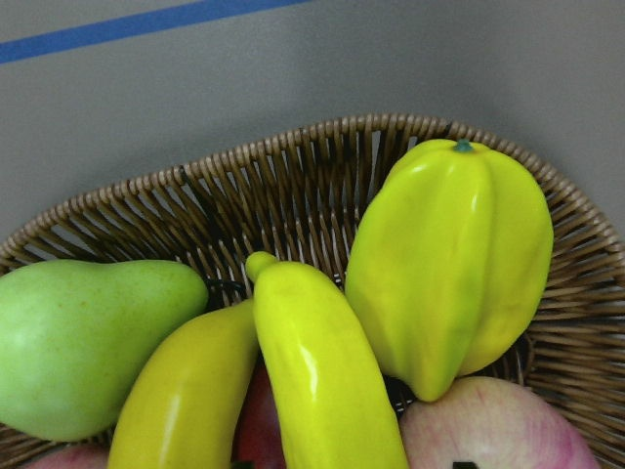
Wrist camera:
Question: Along the viewing direction, how far away is pixel column 449, row 381? Tell me briefly.
Answer: Somewhere near 16 centimetres.

Question: Along the viewing direction, how far away is pixel column 590, row 28? Tell me briefly.
Answer: Somewhere near 21 centimetres.

Question: Along the viewing direction, how far away is pixel column 218, row 20? Tell me briefly.
Answer: Somewhere near 22 centimetres.

Question: Along the viewing direction, how far away is pixel column 249, row 209? Tell me briefly.
Answer: Somewhere near 20 centimetres.

